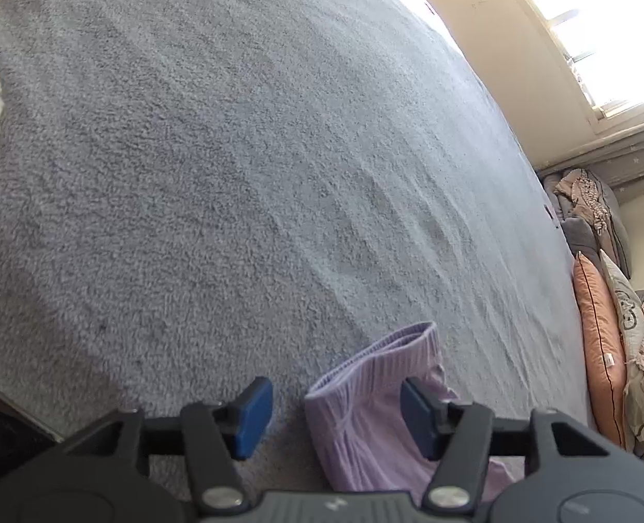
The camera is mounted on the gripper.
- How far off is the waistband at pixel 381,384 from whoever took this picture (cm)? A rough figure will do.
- 18 cm
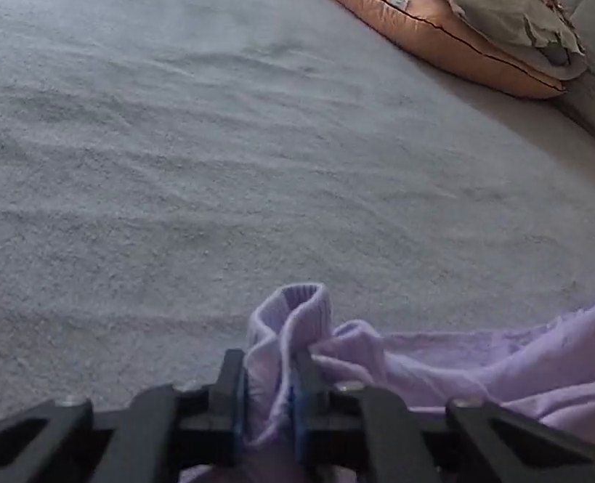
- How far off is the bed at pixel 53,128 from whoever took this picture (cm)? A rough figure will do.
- 28 cm
